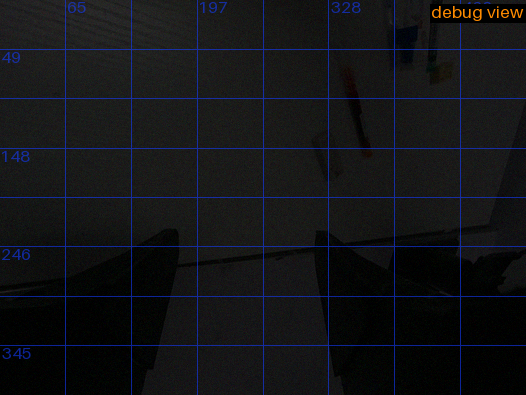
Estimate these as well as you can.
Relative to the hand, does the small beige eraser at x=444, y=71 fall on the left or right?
right
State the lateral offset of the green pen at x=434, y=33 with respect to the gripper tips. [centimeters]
22.5 to the right
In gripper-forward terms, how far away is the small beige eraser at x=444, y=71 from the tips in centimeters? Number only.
32.0
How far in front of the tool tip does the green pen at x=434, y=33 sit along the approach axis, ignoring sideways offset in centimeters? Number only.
33.5
